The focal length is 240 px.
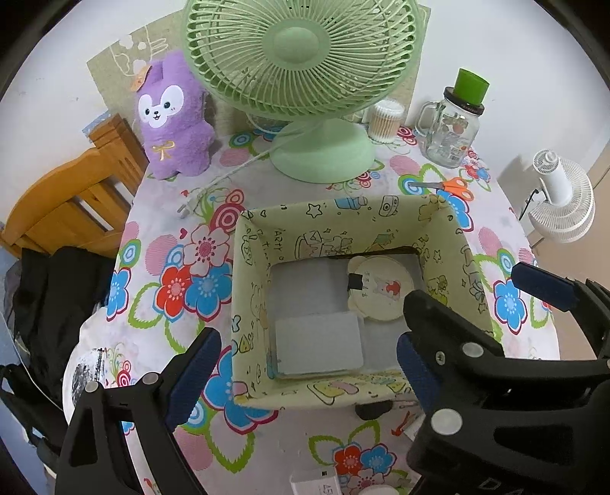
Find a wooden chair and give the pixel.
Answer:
(65,201)

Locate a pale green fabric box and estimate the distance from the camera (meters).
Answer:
(340, 205), 0.188 meters

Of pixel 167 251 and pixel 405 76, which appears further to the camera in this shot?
pixel 167 251

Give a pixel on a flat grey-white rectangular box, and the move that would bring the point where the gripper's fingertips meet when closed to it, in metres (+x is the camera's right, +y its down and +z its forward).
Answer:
(318, 343), offset (0.010, 0.033, 0.066)

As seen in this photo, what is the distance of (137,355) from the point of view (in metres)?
0.226

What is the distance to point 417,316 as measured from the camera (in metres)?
0.090

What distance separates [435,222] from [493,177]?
0.325 meters

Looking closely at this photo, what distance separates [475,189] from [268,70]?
38.1cm

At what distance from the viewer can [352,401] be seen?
0.411 ft

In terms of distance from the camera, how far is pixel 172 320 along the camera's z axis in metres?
0.247

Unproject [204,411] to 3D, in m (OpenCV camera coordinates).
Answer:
(-0.113, 0.160, 0.203)

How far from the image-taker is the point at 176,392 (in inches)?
2.54

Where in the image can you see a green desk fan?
(300, 49)

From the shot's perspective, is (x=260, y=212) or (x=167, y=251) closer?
(x=260, y=212)

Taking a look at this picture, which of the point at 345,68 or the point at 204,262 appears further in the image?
the point at 204,262

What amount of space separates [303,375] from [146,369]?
20.2cm

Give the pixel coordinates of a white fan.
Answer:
(560, 201)

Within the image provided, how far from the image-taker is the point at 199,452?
18.0 centimetres

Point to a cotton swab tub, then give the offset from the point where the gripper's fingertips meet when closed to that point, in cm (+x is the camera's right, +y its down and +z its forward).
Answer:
[385,120], offset (13.3, -28.3, 19.6)

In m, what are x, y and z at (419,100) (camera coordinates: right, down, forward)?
(0.229, -0.338, 0.348)

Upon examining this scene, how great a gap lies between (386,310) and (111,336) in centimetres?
36.2

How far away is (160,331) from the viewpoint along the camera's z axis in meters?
0.240

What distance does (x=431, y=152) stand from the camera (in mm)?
336
